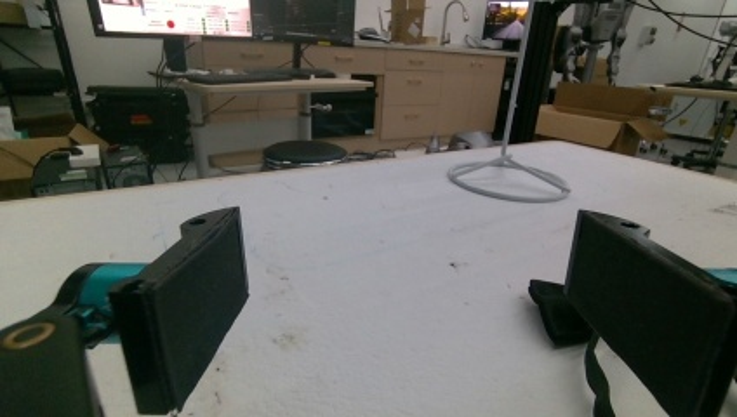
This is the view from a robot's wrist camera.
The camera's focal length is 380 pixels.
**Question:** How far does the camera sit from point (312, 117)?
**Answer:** 265.4 centimeters.

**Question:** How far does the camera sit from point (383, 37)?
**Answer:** 294.6 centimeters.

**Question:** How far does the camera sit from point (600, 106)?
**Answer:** 206.6 centimeters.

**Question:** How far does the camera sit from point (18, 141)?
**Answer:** 135.6 centimeters.

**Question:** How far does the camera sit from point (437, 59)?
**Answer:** 303.9 centimeters.

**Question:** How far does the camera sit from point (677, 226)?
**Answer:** 34.5 centimeters.

